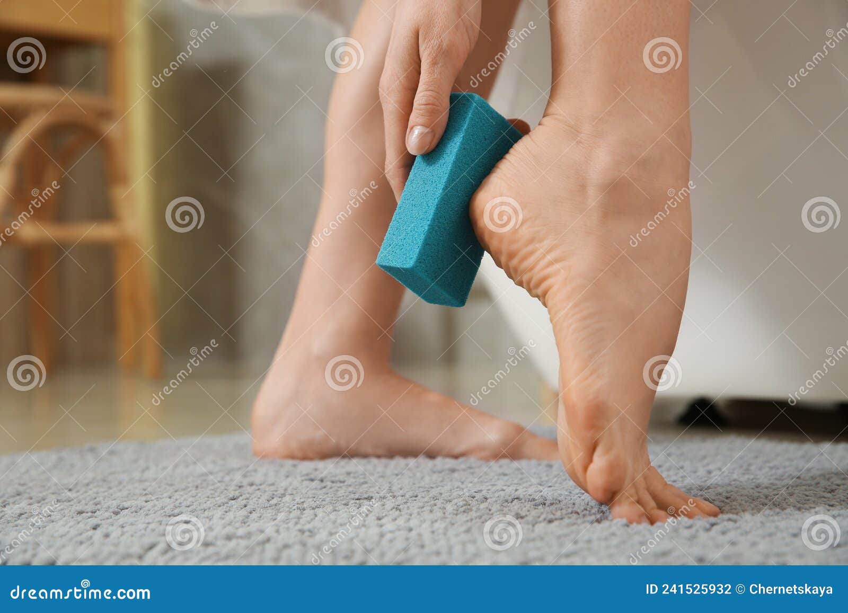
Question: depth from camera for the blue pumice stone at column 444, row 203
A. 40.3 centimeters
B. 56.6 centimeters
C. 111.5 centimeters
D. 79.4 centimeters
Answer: B

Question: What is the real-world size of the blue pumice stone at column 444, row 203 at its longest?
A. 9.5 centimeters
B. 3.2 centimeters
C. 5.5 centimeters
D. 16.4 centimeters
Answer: A

